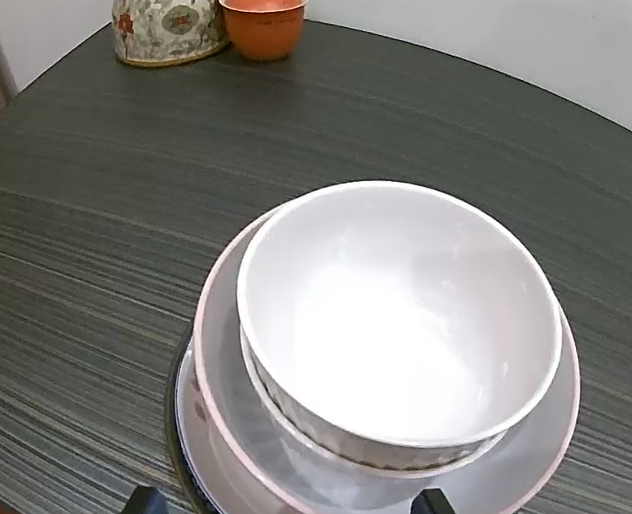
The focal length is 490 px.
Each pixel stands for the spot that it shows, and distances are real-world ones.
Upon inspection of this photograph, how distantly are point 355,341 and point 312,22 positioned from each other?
49.0 centimetres

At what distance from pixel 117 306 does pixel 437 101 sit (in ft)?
1.136

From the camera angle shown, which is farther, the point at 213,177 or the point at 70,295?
the point at 213,177

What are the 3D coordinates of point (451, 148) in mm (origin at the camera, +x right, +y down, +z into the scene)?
(116, -98, 410)

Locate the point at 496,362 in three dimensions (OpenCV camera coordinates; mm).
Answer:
(68, 37, 171)

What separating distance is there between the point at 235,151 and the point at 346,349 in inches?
9.77

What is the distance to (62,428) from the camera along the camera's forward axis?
0.771ft

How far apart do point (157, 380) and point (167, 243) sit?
10.0 cm

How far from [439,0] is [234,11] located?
226 millimetres

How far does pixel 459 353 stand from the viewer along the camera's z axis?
182 millimetres

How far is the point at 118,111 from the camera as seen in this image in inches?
16.54

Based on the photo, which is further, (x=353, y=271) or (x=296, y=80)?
(x=296, y=80)

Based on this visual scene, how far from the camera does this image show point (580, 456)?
247mm

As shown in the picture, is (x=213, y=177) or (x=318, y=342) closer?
(x=318, y=342)

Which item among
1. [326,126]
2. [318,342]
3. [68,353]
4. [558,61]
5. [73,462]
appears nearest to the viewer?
[318,342]

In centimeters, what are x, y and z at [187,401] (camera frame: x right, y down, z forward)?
(-5.8, 6.4, 20.8)

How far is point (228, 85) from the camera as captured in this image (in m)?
0.450

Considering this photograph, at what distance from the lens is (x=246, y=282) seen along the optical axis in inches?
6.14

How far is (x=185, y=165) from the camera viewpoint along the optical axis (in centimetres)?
37.1

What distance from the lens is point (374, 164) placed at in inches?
15.19

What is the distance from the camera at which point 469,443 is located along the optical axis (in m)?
0.126

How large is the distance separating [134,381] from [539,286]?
0.213 m

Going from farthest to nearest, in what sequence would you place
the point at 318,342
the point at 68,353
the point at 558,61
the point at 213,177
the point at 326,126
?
the point at 558,61, the point at 326,126, the point at 213,177, the point at 68,353, the point at 318,342
